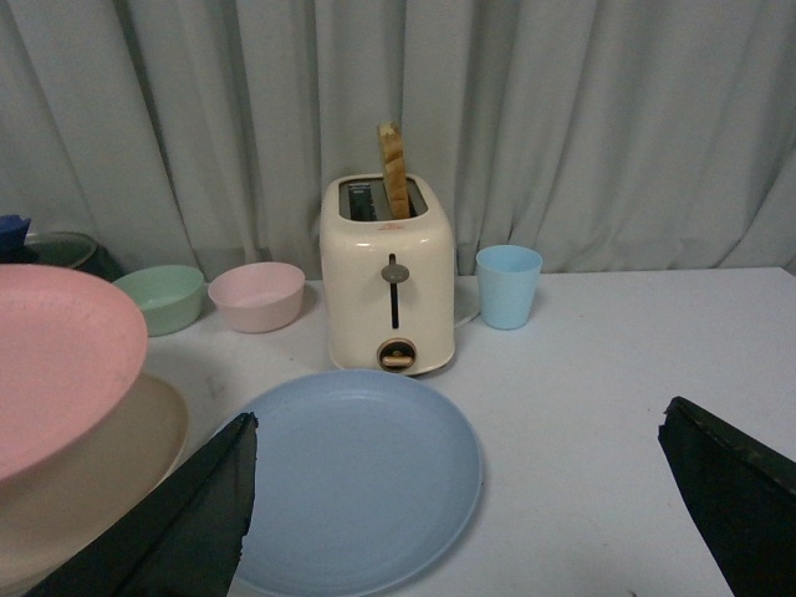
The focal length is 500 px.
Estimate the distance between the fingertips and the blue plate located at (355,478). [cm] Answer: About 33.0 cm
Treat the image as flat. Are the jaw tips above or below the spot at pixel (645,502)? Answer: Above
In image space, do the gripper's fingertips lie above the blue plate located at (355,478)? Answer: Yes
